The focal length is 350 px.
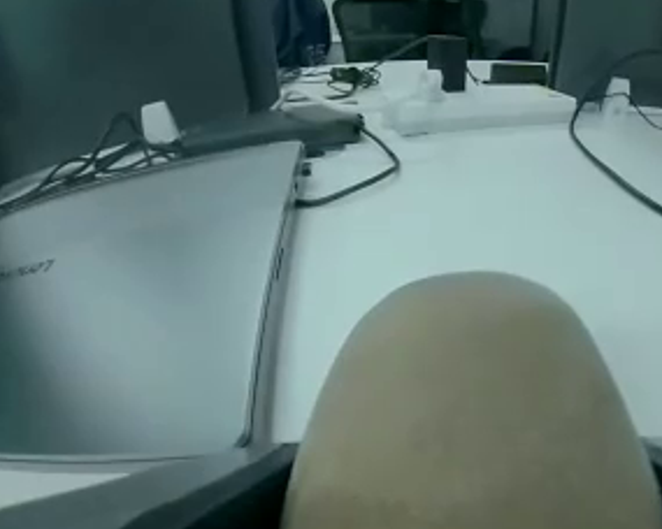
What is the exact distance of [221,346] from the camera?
0.464ft

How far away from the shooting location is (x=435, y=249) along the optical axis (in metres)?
0.197

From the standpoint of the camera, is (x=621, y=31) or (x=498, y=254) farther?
(x=621, y=31)

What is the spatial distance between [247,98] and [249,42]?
0.210 feet

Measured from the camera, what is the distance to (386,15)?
1691 mm

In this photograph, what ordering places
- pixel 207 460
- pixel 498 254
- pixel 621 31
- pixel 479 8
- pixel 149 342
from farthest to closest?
pixel 479 8 → pixel 621 31 → pixel 498 254 → pixel 149 342 → pixel 207 460

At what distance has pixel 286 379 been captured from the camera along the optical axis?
0.147 meters

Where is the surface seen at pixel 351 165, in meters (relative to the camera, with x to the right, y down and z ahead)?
(0.016, -0.087, 0.312)

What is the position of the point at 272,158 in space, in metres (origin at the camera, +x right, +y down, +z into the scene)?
(-0.048, -0.082, 0.285)

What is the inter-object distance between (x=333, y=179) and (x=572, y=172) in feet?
0.688

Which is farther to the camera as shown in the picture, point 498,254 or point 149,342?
point 498,254

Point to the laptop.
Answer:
[70, 300]

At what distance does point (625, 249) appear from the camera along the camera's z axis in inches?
6.30

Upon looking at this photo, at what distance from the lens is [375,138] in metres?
0.345

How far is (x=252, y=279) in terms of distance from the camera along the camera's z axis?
6.72 inches

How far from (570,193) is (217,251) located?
0.246 metres

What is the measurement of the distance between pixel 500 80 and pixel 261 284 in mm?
478

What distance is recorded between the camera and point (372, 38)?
1.719 metres
